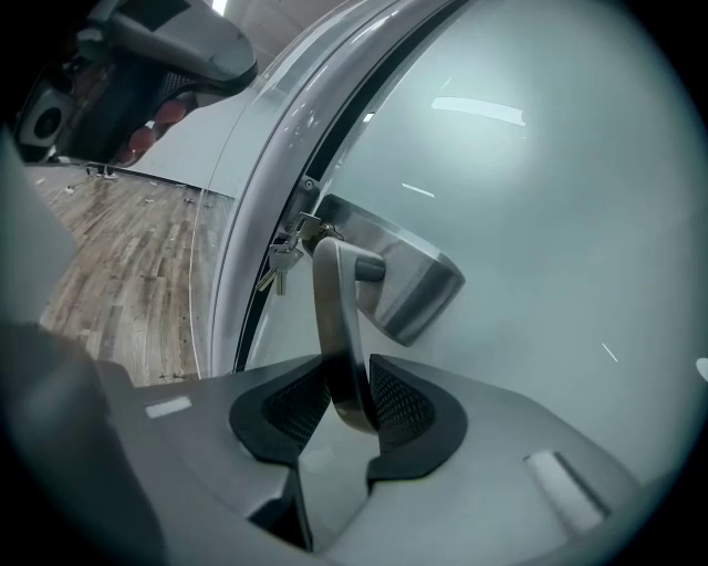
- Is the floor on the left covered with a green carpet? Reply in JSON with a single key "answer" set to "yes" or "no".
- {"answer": "no"}
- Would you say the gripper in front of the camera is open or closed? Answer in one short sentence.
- The gripper is partly open, with its two black pads on either side of the metal handle.
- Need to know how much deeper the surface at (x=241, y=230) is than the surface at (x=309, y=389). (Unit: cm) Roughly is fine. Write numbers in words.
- eight centimetres
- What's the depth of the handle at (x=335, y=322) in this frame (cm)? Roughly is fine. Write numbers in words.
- ten centimetres
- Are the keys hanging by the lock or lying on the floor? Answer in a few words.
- hanging by the lock
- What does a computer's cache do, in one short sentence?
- A cache keeps frequently used data close at hand so the computer can get to it faster.
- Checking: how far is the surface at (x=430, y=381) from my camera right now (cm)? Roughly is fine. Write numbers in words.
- seven centimetres
